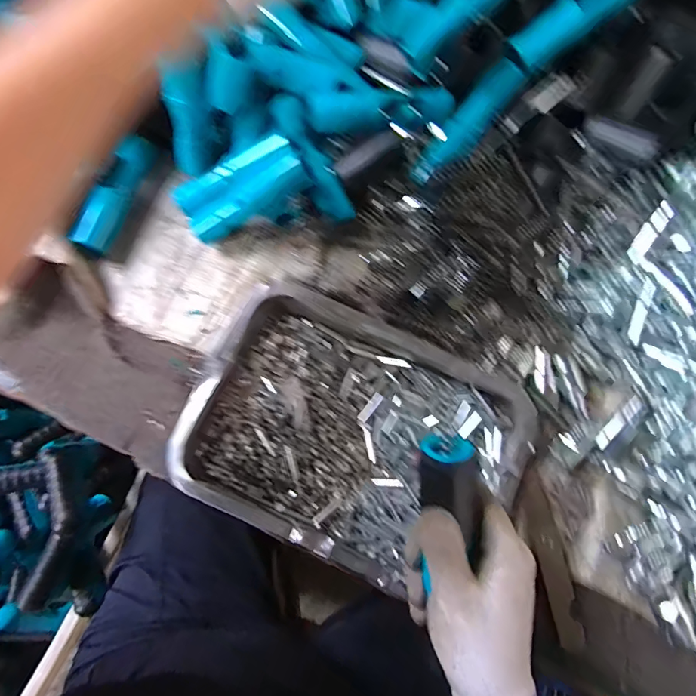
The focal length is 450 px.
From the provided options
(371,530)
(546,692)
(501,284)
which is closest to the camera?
(371,530)

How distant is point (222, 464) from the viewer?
363mm

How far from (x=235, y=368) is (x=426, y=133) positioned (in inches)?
10.42

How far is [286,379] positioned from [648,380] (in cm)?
30.4

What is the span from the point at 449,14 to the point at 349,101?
0.345 feet

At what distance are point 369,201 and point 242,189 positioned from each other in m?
0.11

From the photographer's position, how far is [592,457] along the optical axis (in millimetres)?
360

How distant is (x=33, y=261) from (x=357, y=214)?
293mm

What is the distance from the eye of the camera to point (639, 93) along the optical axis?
38.5 cm

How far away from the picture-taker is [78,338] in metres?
0.41

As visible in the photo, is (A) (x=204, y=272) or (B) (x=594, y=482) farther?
(A) (x=204, y=272)

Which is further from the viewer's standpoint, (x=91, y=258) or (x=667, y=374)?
(x=91, y=258)

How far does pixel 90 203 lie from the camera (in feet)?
1.34

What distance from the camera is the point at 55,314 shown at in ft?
1.34

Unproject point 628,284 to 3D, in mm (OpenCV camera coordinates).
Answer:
(238, -54, 380)

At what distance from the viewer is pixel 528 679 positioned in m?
0.26

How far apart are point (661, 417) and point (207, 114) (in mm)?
467

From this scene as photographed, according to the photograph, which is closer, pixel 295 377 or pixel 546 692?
pixel 295 377

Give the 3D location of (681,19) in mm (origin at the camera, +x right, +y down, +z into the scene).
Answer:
(277, -273, 372)

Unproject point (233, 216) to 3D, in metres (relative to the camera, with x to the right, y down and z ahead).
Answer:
(-0.103, -0.119, 0.405)

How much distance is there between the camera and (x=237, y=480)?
361mm

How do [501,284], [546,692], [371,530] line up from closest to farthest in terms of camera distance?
1. [371,530]
2. [501,284]
3. [546,692]

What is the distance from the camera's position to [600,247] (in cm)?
39.2
